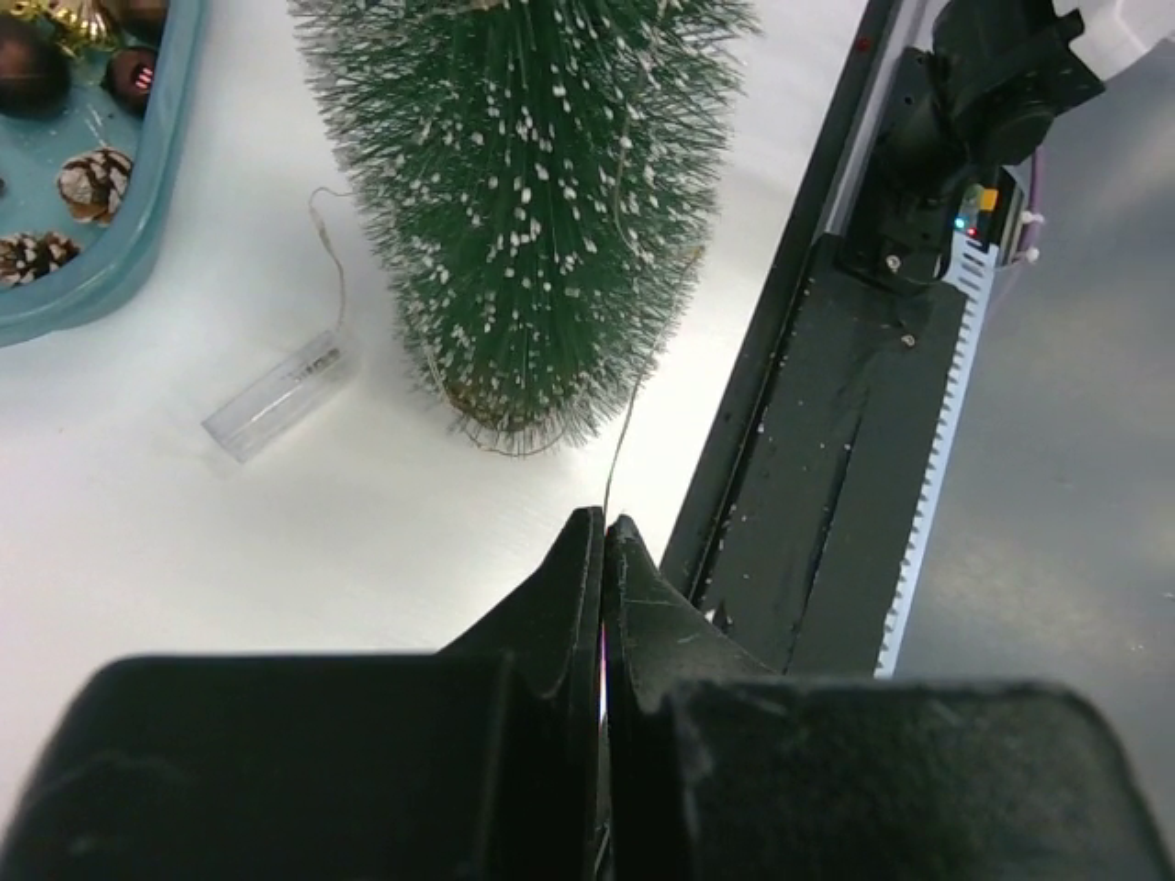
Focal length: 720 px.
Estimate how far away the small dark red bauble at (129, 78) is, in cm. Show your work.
True span ≈ 3.3 cm
Endpoints: (122, 107), (137, 46)
Apparent span = √((137 - 122)² + (107 - 46)²) = 63 px
Distance from the camera = focal length × true span / apparent span = 720 × 3.3 / 63 = 37.7 cm
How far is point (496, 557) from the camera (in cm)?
39.1
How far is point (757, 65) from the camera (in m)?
0.505
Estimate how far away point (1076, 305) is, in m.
0.526
